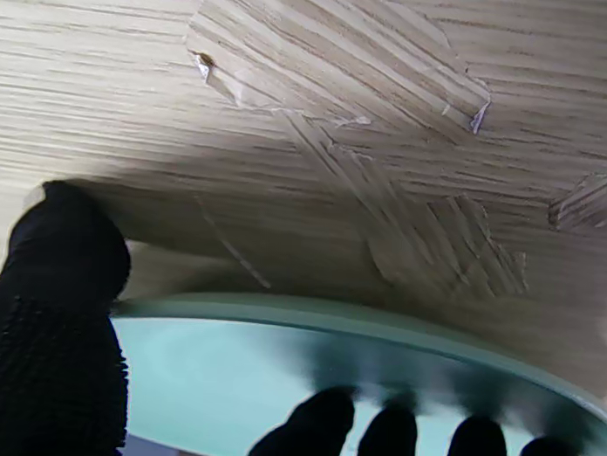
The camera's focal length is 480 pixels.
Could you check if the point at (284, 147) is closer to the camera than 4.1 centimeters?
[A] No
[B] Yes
A
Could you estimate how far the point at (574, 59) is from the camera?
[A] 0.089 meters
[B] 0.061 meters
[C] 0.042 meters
B
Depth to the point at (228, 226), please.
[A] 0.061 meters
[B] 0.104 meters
B
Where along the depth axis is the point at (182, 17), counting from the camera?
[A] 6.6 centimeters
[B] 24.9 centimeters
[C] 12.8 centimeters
A
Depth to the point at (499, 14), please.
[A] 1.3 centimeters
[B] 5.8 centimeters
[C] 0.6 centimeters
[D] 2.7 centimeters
B
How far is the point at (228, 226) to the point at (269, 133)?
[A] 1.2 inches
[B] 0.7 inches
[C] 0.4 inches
A
